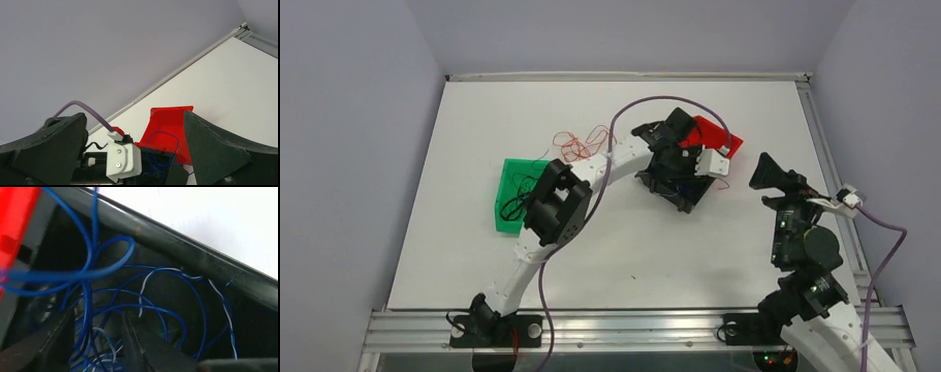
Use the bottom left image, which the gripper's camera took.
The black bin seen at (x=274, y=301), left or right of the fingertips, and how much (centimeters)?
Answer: 6.3 centimeters right
